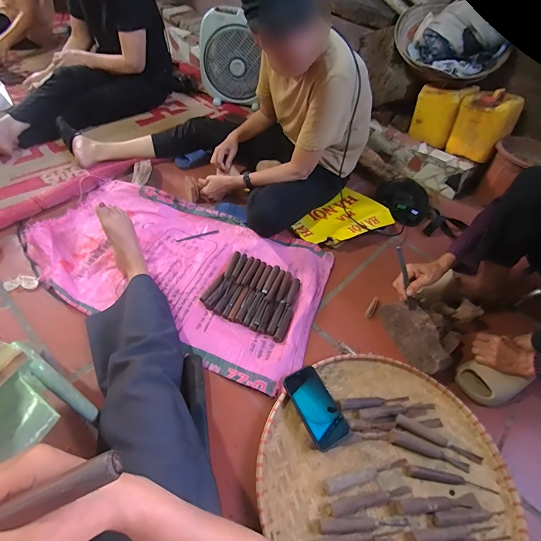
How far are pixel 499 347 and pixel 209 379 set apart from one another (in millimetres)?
675

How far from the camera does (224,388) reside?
2.360ft

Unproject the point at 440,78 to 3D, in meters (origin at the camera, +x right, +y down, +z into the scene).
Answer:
(0.666, -0.751, 1.277)

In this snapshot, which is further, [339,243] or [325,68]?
[339,243]

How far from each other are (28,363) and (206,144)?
99.1cm

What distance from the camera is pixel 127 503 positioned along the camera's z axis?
0.253 meters

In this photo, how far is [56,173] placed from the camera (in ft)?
3.688

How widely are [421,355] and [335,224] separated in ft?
1.643

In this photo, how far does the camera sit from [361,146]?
3.722 ft

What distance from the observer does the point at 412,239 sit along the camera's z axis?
1133 millimetres

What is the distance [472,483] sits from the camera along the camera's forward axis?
651 millimetres

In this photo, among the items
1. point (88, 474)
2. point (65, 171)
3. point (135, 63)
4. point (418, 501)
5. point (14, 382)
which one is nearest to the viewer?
point (88, 474)

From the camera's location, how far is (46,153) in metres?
1.197

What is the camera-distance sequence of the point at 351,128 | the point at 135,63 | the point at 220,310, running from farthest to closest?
the point at 135,63 > the point at 351,128 > the point at 220,310

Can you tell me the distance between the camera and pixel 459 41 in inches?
47.35

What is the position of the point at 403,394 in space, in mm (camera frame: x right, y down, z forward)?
(308, 287, 756)

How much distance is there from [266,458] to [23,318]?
655 millimetres

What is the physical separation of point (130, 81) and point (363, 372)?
144.2cm

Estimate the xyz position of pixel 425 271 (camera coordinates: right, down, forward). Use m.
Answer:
(0.370, 0.002, 0.778)

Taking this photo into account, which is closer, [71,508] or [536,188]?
[71,508]

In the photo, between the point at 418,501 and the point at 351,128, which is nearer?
the point at 418,501

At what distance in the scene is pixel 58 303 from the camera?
0.805 metres

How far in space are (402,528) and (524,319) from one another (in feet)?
2.365
